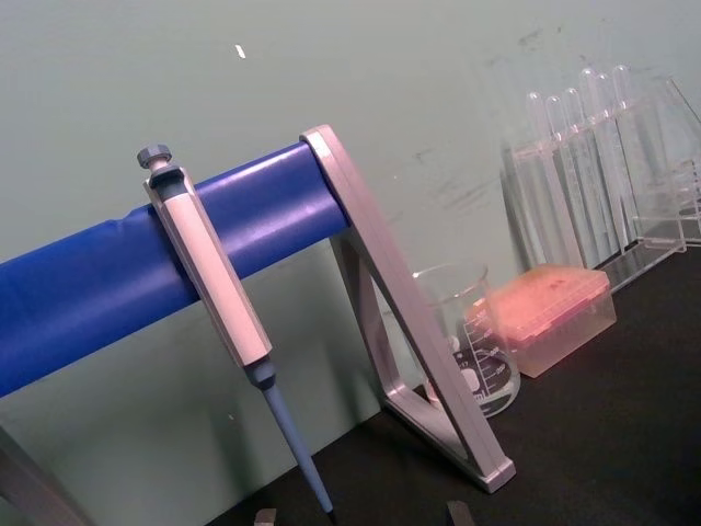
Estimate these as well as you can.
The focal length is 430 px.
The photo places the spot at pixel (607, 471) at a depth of 13.3 in.
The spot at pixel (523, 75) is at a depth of 22.4 in.
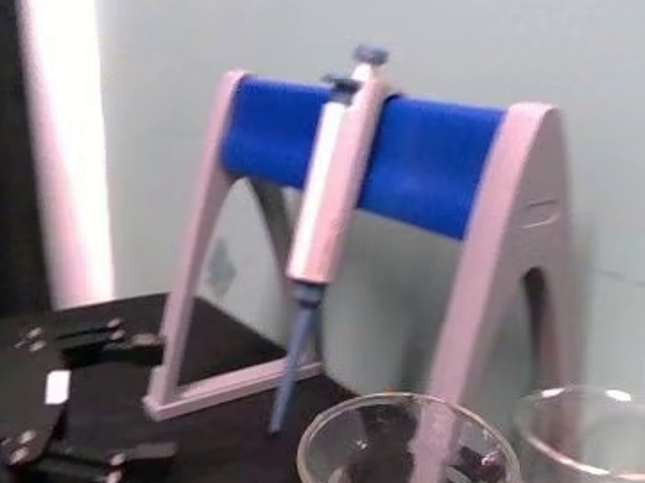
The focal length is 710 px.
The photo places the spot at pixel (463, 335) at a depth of 13.4 in.
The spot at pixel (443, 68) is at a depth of 19.7 in.
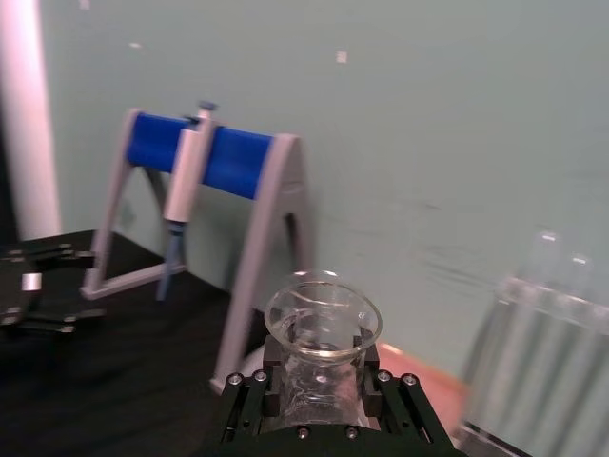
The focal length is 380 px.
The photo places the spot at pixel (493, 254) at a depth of 14.0 in.
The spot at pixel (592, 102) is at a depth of 11.4 in.
